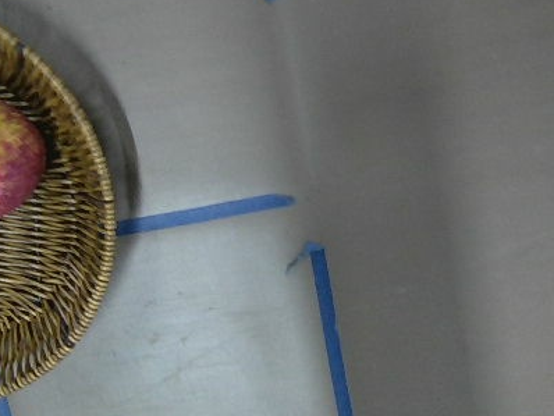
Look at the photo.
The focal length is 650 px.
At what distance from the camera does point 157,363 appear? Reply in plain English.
It's about 17.2 inches away.
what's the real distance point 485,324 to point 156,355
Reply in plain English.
~8.7 inches
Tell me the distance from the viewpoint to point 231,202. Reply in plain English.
The depth is 16.4 inches.
